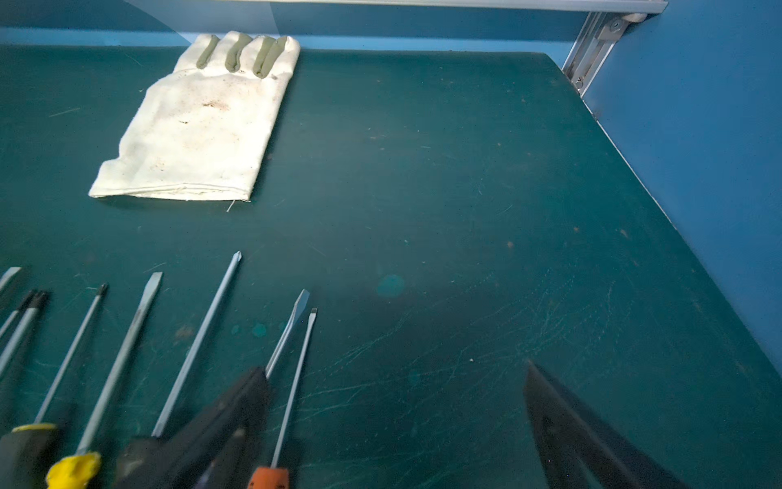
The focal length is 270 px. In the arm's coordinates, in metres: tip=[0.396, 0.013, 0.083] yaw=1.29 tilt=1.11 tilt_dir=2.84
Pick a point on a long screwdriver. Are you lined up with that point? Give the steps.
Long screwdriver: at (74, 471)
Where the gripper would land, going straight down: (391, 420)
Error right in the picture ≈ -0.144 m
Error up in the picture ≈ -0.022 m
Picture right, in the arm's axes = (cos(yaw), sin(yaw)) = (cos(1.29), sin(1.29)) = (0.277, 0.961)
Picture up, in the arm's axes = (-sin(yaw), cos(yaw)) = (-0.961, 0.277)
Move = error right × picture right + error up × picture up = -0.144 × (0.277, 0.961) + (-0.022) × (-0.961, 0.277) = (-0.019, -0.144) m
New position = tip + move = (0.396, 0.013) + (-0.019, -0.144) = (0.377, -0.131) m
Length of the move = √((-0.019)² + (-0.144)²) = 0.145 m
Lined up (within 0.02 m)? 0.145 ≥ 0.02, so no
